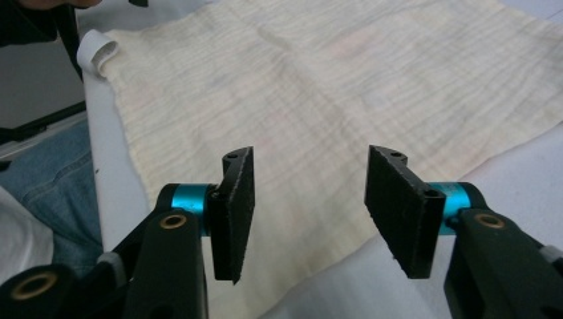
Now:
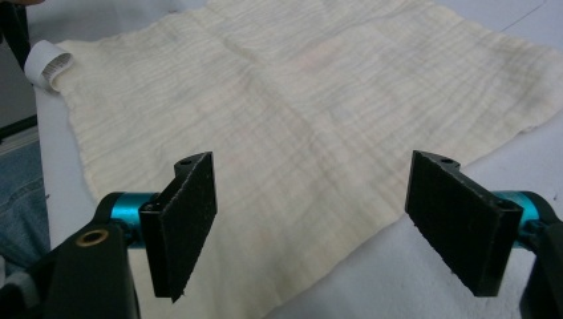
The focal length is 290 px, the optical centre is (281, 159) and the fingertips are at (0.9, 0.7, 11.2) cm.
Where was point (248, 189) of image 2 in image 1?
[281, 169]
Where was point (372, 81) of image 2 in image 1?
[405, 69]
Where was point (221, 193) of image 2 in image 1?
[256, 173]
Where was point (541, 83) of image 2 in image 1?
out of view
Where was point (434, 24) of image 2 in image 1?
[473, 12]
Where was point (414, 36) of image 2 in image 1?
[451, 24]
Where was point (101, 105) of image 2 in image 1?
[143, 90]
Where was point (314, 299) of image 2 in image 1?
[341, 272]
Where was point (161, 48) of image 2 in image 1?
[198, 37]
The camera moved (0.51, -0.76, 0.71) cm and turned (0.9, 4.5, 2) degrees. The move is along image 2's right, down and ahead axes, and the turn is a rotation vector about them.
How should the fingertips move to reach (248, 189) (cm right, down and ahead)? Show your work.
Match in image 1: (281, 169)
Lens distortion: small
Without the rotation = (281, 169) rotated by (-0.9, -4.5, -2) degrees = (259, 174)
Disparity in y = 174 - 189 = -15 px
Pixels from centre = 174 - 159 = 15 px
Depth = (focal length * move down - pixels from centre * move ahead) / disparity = (290 * (-0.76) - 15 * 0.71) / (-15) = (-220.4 - 10.65) / (-15) = -231.05 / (-15) = 15.4 cm
Right of the camera = (x - centre x) * depth / focal length = (248 - 281) * 15.4 / 290 = -1.8 cm
Down from the camera = (y - centre y) * depth / focal length = (189 - 159) * 15.4 / 290 = 1.6 cm
From the fingertips = (right, down, depth) - fingertips = (-1.8, 1.6, 15.4) - (0.9, 0.7, 11.2) = (-2.7, 0.9, 4.2) cm
Is that point where the fingertips would close? no
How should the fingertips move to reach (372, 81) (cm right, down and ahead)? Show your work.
Match in image 1: (405, 69)
Lens distortion: small
Without the rotation = (405, 69) rotated by (-0.9, -4.5, -2) degrees = (375, 73)
Disparity in y = 73 - 81 = -8 px, too small to triangulate
Estimated depth ~ 19.7 cm
Right of the camera = (x - centre x) * depth / focal length = (372 - 281) * 19.7 / 290 = 6.2 cm
Down from the camera = (y - centre y) * depth / focal length = (81 - 159) * 19.7 / 290 = -5.3 cm
From the fingertips = (right, down, depth) - fingertips = (6.2, -5.3, 19.7) - (0.9, 0.7, 11.2) = (5.3, -6.0, 8.5) cm
Is that point where the fingertips would close? no
